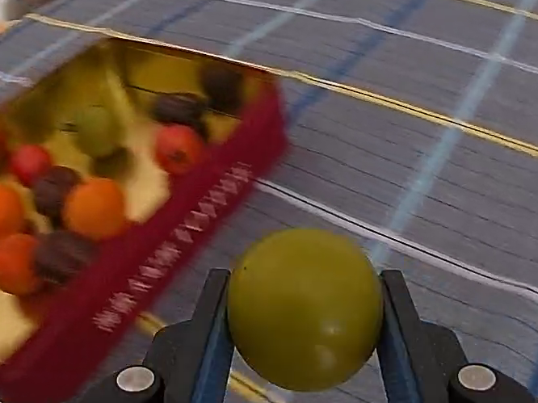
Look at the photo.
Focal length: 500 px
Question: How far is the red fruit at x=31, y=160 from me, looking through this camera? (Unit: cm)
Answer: I'd estimate 29.4 cm.

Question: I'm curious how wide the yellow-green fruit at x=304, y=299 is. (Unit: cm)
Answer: Somewhere near 3.2 cm.

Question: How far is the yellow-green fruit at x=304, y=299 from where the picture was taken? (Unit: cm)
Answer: 9.5 cm.

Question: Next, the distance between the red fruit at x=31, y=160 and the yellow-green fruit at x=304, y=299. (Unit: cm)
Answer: Estimated: 26.9 cm.

